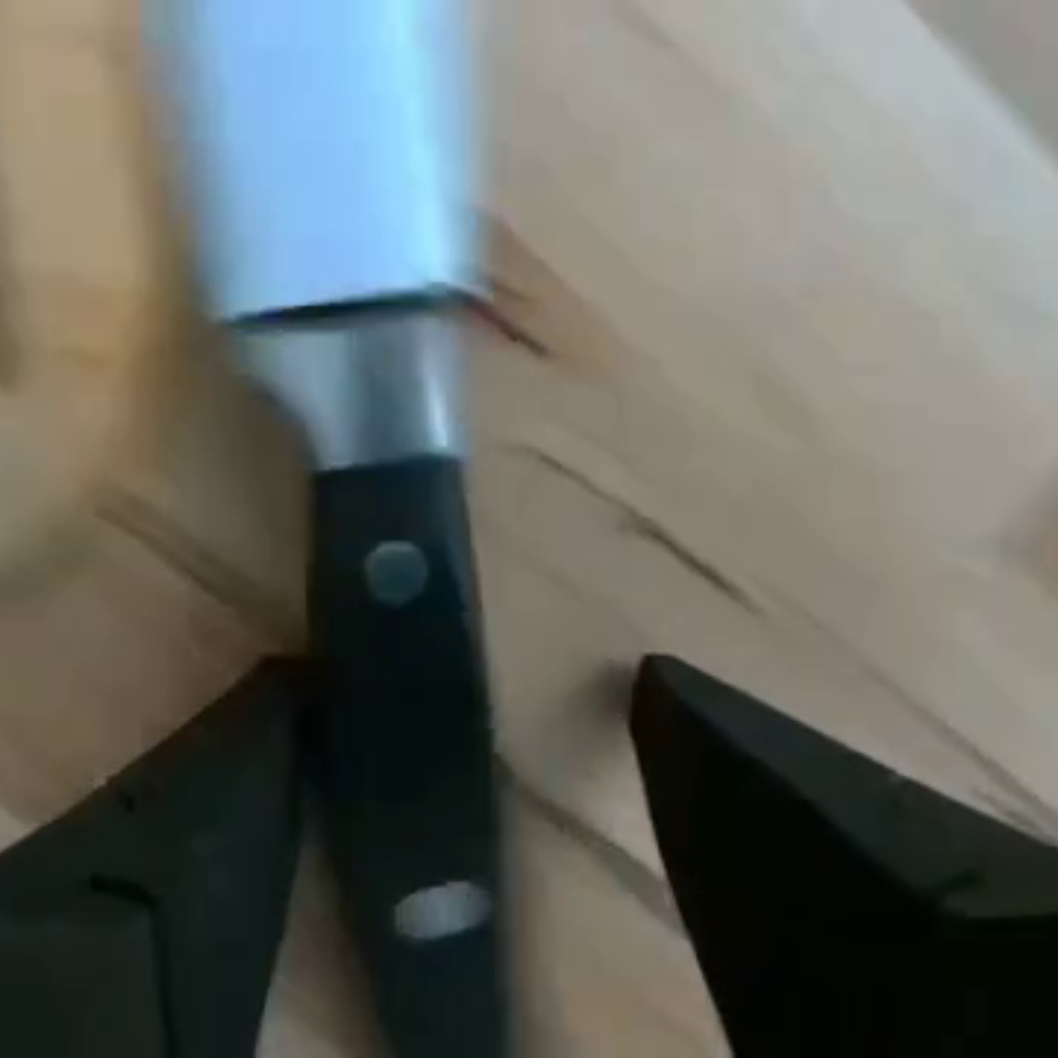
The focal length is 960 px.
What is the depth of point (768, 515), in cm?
11.2
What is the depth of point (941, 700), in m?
0.12
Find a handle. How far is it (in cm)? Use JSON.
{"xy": [407, 724], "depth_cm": 9.6}
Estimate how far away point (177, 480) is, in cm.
10.5
